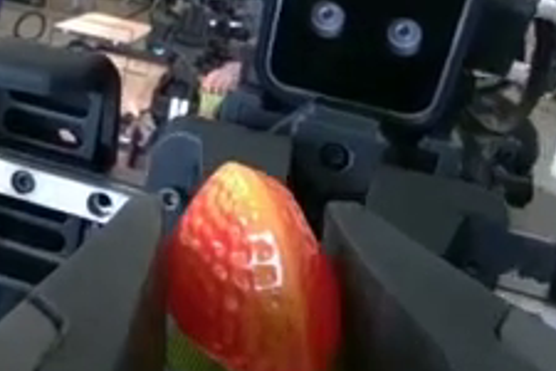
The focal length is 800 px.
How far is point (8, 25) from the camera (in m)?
5.910
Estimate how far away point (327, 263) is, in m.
0.096
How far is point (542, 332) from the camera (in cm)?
7.0
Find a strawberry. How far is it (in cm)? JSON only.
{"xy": [248, 268], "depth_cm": 8.9}
